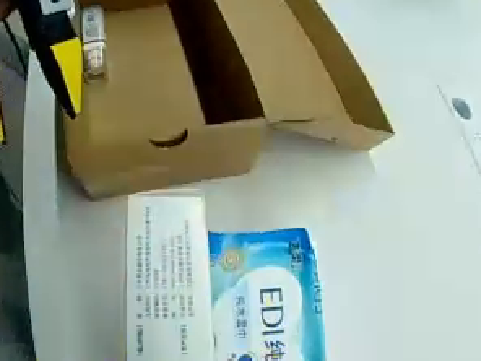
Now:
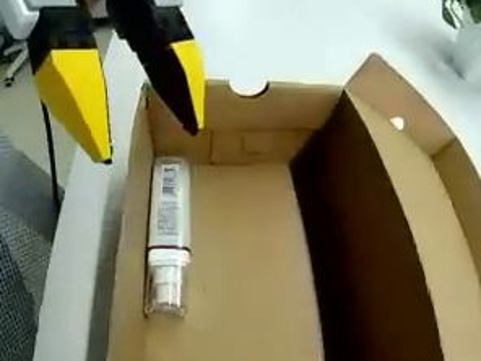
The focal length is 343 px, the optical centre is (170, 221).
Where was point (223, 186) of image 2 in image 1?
[125, 23]
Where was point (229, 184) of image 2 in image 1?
[130, 18]
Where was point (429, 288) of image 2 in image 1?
[225, 18]
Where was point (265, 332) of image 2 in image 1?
[156, 79]
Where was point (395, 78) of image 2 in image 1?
out of view
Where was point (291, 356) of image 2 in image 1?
[173, 88]
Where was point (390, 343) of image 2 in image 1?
[221, 58]
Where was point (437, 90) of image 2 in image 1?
out of view
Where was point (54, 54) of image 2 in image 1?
moved
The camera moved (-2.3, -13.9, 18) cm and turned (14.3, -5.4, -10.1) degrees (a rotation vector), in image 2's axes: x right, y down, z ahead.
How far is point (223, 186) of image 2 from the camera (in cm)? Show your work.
Same point in image 1: (125, 23)
Lens distortion: too large to triangulate
Depth by eye ≈ 28.4 cm
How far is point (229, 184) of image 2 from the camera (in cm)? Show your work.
Same point in image 1: (130, 18)
Lens distortion: too large to triangulate
Depth by eye ≈ 28.4 cm
